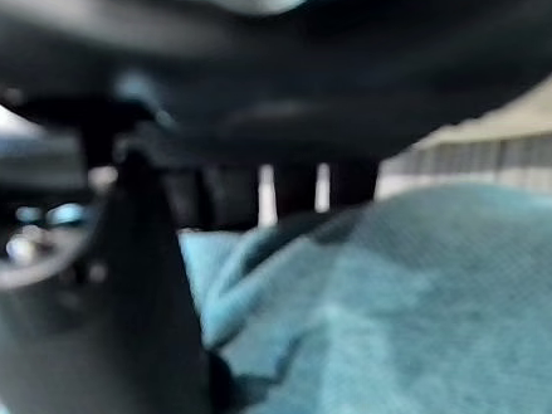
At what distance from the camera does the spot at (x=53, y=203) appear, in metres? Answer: 0.062 m
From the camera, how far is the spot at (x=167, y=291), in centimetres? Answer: 7.0 cm
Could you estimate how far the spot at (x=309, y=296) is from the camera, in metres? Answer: 0.096 m
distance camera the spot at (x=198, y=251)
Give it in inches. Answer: 4.4 in
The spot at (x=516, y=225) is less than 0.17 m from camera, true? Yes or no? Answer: yes
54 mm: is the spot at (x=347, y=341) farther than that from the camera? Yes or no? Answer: yes
